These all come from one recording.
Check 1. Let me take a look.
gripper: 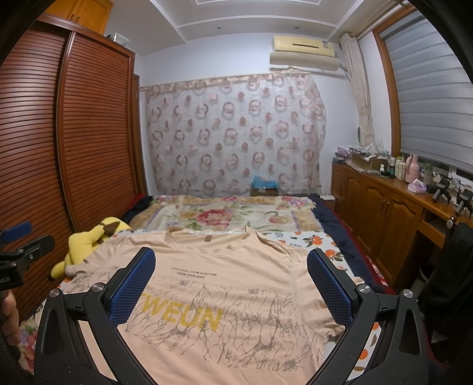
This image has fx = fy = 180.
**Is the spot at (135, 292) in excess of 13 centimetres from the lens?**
no

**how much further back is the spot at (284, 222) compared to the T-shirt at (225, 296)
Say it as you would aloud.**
eighty-five centimetres

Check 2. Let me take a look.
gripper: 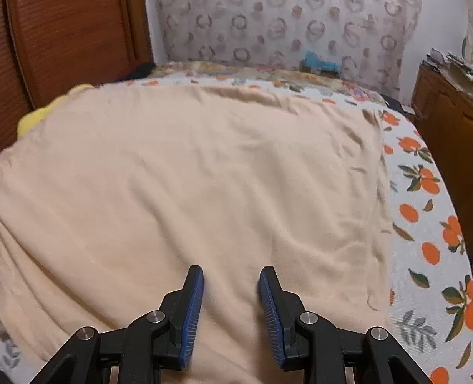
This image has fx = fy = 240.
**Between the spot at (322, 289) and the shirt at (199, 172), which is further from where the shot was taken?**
the shirt at (199, 172)

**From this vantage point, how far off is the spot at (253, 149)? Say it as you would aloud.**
twenty centimetres

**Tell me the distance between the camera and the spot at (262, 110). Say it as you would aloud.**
twenty-seven centimetres

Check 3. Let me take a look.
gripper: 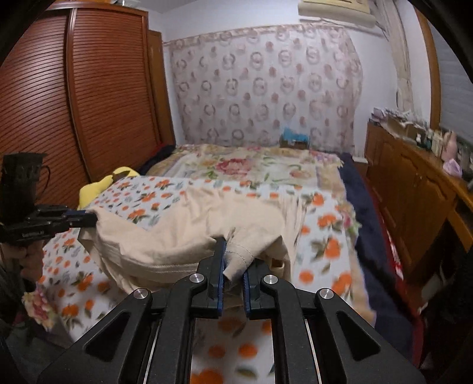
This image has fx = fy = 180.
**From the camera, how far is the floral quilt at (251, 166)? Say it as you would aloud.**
one hundred twenty-three centimetres

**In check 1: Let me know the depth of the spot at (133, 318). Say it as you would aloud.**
twenty-four centimetres

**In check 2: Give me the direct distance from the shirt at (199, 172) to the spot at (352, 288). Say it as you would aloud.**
fourteen centimetres

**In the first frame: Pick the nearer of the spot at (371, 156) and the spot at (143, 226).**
the spot at (143, 226)

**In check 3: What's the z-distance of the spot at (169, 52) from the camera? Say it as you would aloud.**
one hundred seventy-five centimetres

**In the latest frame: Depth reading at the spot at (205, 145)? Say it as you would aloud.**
one hundred fifty-six centimetres

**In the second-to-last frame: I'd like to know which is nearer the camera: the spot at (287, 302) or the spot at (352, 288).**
the spot at (287, 302)

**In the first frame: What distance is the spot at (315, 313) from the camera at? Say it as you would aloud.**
twenty-three centimetres

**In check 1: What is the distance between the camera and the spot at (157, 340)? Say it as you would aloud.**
twenty centimetres

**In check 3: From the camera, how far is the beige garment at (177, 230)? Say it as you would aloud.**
thirty centimetres

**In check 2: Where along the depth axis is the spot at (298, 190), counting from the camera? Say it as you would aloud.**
sixteen centimetres

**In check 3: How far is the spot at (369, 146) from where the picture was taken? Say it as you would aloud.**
one hundred sixty centimetres

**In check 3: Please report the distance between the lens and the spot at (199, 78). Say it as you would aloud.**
one hundred eighty-nine centimetres

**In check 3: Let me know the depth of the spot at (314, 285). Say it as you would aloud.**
twenty-one centimetres

